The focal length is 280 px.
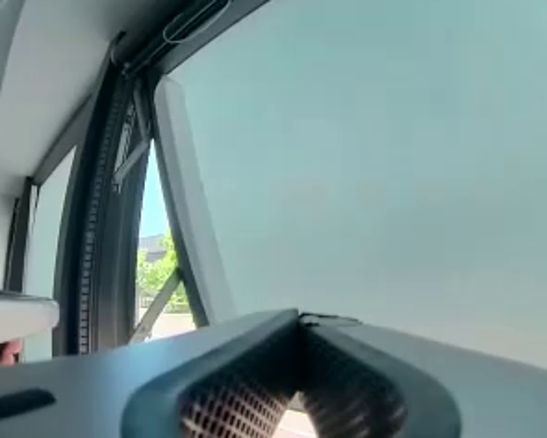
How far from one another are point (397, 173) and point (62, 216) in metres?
0.636

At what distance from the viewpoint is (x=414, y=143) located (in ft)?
1.112

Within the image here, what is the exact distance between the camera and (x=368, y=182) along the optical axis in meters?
0.390

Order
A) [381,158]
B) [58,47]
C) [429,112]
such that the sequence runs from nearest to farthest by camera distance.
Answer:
[429,112]
[381,158]
[58,47]

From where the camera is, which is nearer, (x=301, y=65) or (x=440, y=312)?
(x=440, y=312)

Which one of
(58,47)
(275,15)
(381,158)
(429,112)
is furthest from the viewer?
(58,47)

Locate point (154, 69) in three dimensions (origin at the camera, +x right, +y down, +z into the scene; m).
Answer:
(-0.287, -0.342, 0.579)

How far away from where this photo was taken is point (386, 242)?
0.390 m

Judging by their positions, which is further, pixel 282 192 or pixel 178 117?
pixel 178 117

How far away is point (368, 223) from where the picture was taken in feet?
1.318

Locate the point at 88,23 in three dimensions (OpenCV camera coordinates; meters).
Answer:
(-0.488, -0.474, 0.541)

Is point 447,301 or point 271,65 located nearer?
point 447,301

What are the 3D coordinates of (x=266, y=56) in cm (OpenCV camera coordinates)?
(-1.7, -29.0, 45.0)

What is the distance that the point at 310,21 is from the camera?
1.274 feet

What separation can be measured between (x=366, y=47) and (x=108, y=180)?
20.89 inches

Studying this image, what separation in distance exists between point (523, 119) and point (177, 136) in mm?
649

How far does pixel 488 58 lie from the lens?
256 millimetres

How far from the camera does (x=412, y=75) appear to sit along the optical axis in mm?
319

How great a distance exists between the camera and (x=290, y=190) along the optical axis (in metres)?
0.470

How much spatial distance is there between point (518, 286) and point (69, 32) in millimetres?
1076

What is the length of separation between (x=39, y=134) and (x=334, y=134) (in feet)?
4.597

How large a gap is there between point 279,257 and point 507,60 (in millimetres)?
464

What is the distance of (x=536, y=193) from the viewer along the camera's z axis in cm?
25.9
